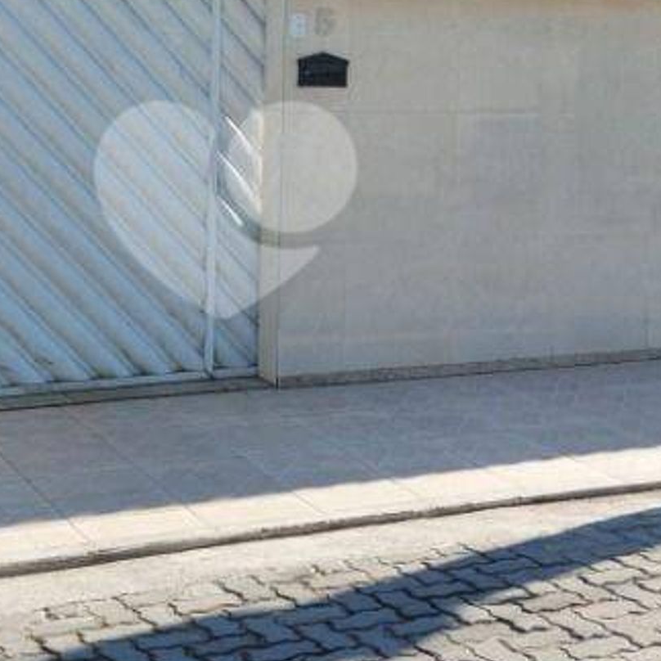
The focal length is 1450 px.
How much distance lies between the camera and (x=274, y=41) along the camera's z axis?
7746mm

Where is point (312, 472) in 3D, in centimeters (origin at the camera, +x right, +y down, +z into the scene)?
(-9, 63, 665)

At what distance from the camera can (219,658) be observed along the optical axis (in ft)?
15.2

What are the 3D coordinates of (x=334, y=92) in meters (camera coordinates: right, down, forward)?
(0.02, -1.31, 7.89)

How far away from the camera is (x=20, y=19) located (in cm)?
709

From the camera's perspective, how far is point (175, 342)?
7.87 meters

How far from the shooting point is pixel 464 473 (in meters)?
6.79

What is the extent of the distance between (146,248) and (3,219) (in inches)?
32.0

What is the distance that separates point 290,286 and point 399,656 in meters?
3.52

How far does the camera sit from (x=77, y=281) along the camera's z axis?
7.49 metres

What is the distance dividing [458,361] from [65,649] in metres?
4.39

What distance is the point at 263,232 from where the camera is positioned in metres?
7.94

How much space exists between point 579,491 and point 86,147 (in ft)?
9.67

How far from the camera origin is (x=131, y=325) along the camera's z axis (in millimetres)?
7709

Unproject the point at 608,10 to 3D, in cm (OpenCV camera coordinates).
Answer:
(167, -194, 879)

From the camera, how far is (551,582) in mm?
5531

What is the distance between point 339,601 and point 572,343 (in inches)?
166
